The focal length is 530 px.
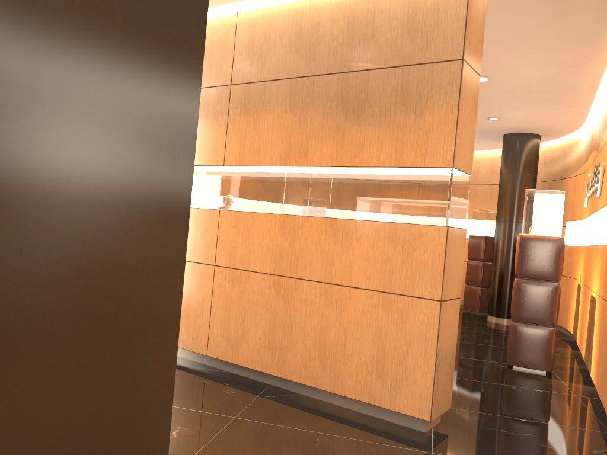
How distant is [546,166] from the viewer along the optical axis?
382 inches

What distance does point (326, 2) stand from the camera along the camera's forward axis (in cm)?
427

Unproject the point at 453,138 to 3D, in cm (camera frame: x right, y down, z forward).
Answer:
(103, -61, 361)

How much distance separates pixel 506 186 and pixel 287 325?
623cm

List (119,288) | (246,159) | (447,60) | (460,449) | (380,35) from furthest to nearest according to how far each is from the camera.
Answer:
(246,159), (380,35), (447,60), (460,449), (119,288)

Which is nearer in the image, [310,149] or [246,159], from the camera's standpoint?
[310,149]

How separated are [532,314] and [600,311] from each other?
0.80 m

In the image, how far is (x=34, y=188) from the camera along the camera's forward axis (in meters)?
0.61

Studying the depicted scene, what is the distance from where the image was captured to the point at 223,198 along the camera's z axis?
15.8 ft

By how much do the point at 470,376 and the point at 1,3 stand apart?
5461mm

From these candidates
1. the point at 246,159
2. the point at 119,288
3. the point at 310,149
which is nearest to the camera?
the point at 119,288

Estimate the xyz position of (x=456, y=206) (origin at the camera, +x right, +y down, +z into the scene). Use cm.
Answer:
(108, -15, 371)

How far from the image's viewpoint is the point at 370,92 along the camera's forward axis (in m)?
3.99

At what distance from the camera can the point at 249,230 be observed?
461cm

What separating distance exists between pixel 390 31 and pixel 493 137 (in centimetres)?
640

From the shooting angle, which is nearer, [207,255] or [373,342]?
[373,342]

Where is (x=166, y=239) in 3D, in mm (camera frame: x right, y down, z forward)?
(-202, 18, 772)

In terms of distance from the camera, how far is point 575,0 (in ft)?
13.5

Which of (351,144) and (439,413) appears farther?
(351,144)

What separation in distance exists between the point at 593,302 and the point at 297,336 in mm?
3523

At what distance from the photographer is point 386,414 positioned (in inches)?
151

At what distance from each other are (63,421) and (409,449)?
3094 mm

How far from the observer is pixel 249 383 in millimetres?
4450
